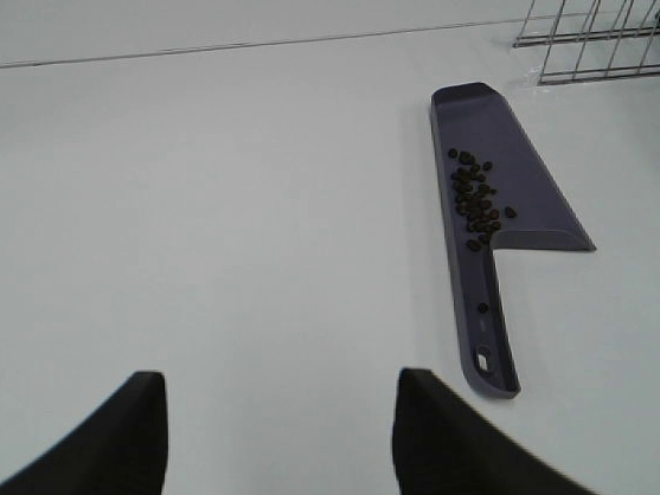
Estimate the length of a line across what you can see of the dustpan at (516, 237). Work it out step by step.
True size ≈ 12.0 cm
Edge pixels: (445, 247), (583, 229)
Size in the image = √((583 − 445)² + (247 − 229)²) = 139 px
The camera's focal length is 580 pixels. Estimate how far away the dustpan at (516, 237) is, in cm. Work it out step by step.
Distance = focal length × true size ÷ size in the image = 580 × 12.0 ÷ 139 = 50.1 cm
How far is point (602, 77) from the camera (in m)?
0.640
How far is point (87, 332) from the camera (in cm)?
43.6
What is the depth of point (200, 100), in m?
0.628
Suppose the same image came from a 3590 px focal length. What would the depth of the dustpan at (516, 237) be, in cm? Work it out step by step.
Distance = focal length × true size ÷ size in the image = 3590 × 12.0 ÷ 139 = 309.9 cm
